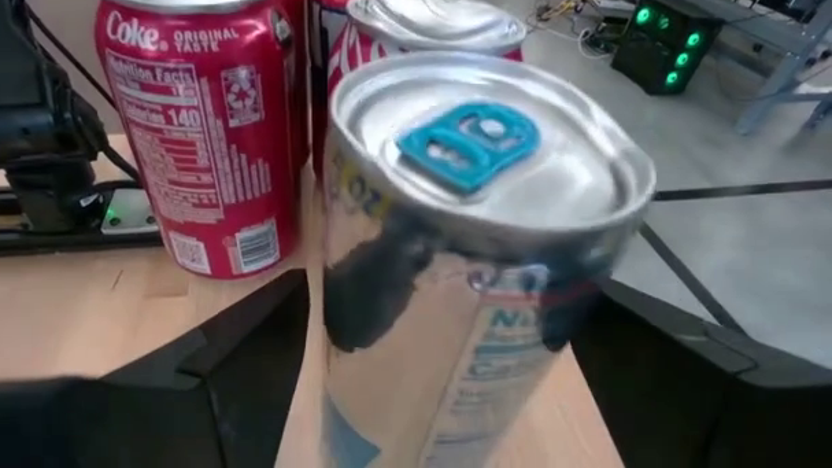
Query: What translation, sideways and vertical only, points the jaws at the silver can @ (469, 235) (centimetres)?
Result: 0.1 centimetres to the right, 2.9 centimetres up.
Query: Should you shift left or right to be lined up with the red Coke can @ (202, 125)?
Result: Left.
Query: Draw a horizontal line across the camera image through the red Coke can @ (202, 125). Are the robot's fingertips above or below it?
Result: Below.
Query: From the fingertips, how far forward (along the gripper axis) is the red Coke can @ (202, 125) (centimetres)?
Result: 5.9 centimetres.
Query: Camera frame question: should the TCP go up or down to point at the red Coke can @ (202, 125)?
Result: Up.
